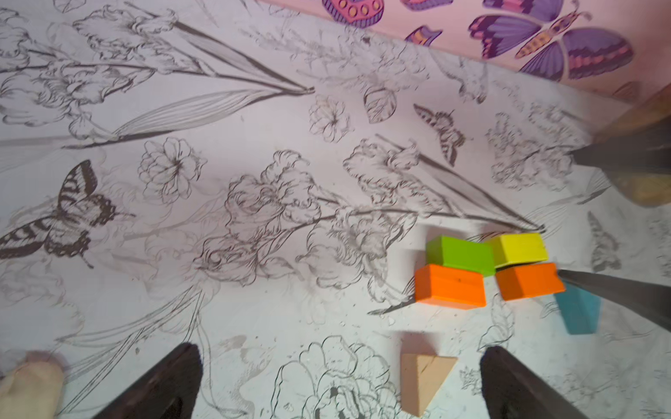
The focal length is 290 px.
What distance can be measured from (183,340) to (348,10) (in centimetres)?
44.9

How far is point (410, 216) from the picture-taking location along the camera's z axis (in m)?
0.33

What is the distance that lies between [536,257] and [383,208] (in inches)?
7.00

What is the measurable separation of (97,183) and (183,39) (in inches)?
7.15

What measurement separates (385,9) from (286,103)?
23.7 cm

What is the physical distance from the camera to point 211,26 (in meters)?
0.35

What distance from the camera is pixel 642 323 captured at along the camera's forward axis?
0.36 meters

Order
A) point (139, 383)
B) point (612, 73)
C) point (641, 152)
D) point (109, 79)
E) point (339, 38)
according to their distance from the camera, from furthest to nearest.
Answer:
1. point (612, 73)
2. point (339, 38)
3. point (109, 79)
4. point (641, 152)
5. point (139, 383)

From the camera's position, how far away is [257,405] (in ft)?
0.74

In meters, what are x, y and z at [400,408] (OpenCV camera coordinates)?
(0.055, 0.157, 0.250)

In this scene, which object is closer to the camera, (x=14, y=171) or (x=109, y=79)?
(x=14, y=171)

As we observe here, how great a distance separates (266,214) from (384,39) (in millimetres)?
320

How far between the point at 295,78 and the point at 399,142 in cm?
14.9

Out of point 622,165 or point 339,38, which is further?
point 339,38

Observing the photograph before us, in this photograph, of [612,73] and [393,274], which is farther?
[612,73]

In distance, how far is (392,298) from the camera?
285 millimetres

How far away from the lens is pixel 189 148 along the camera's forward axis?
283mm

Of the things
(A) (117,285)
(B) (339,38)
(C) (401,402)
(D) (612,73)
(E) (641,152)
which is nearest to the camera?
(E) (641,152)

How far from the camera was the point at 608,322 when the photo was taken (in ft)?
1.15

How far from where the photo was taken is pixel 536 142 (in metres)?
0.44

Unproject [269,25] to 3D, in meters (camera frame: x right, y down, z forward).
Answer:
(-0.087, -0.227, 0.374)

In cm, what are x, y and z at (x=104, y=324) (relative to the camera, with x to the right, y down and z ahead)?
(-16.7, 7.7, 21.8)

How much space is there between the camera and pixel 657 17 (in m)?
0.45
